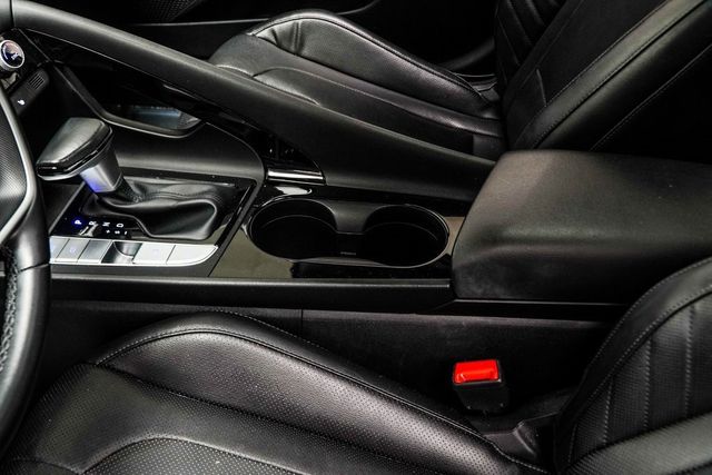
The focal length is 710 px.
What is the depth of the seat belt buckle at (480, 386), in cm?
62.8
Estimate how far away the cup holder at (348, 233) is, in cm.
68.0
